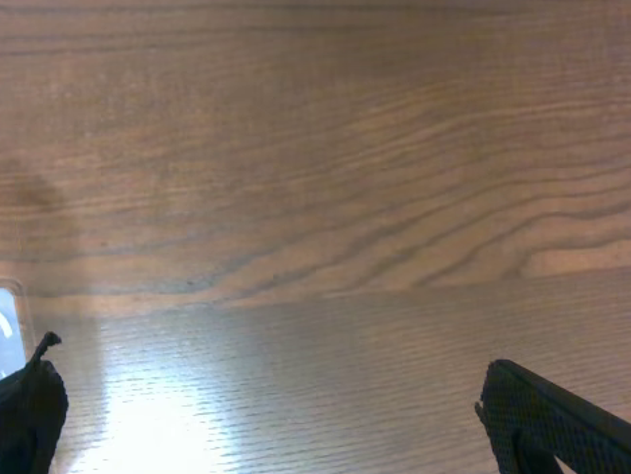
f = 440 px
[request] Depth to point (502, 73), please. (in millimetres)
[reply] 332 millimetres
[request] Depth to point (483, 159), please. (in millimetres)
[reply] 331 millimetres
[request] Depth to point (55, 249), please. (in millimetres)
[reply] 298 millimetres
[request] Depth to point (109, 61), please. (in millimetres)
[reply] 300 millimetres
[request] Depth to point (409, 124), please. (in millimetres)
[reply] 325 millimetres
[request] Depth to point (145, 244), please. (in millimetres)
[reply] 305 millimetres
